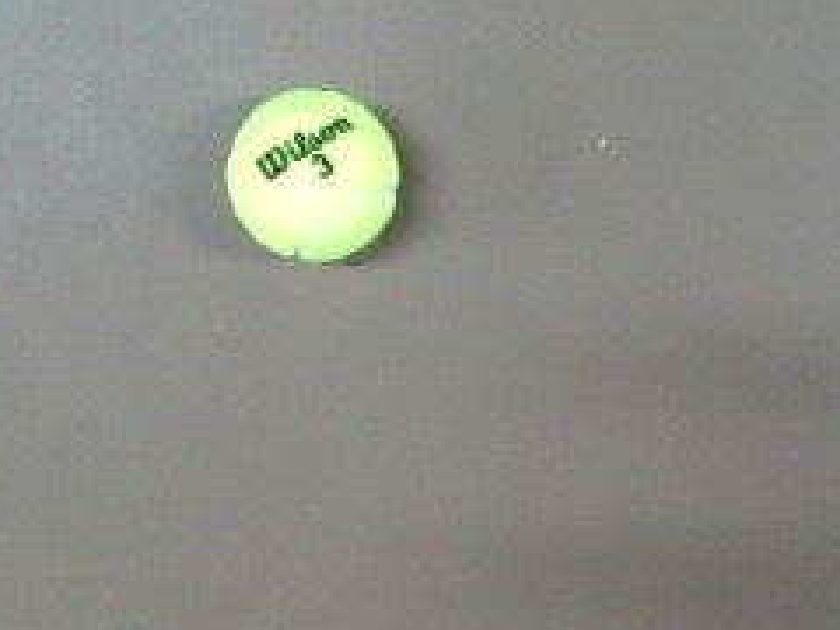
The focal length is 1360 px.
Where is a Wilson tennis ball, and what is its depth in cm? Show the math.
Position in the image: (309, 159)
Endpoints: (313, 89), (313, 260)
Apparent span = 260 - 89 = 171 px
Real span ≈ 6.7 cm
Depth = focal length × real span / apparent span = 1360 × 6.7 / 171 = 53.3 cm
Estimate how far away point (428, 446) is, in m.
0.608
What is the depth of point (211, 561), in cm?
61.6
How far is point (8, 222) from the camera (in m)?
0.585
